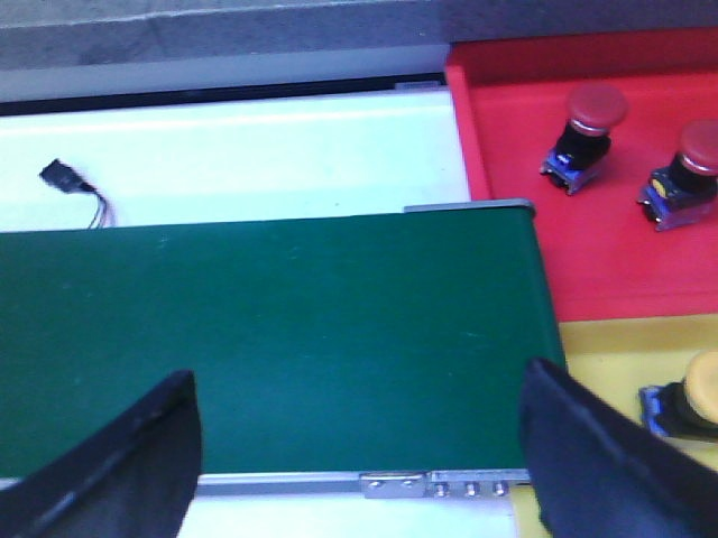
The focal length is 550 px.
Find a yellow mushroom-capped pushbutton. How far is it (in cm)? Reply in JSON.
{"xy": [701, 374], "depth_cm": 26.9}
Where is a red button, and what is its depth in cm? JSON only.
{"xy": [595, 103], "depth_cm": 35.3}
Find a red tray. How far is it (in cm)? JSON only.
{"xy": [611, 268], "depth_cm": 37.7}
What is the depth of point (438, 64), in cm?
45.7
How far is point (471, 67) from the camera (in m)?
0.448
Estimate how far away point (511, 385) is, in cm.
28.0
